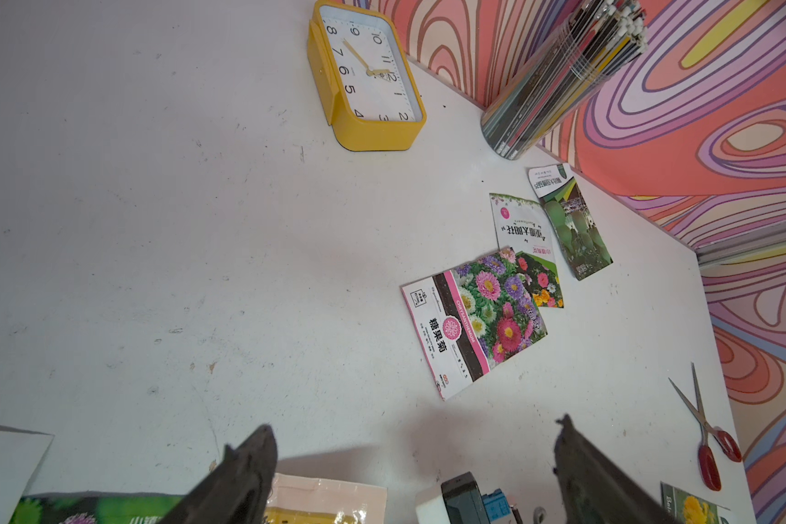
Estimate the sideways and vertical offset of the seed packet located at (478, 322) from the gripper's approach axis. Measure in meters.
right by 0.077 meters, then down by 0.119 meters

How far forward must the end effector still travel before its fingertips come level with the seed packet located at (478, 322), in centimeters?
22.3 centimeters

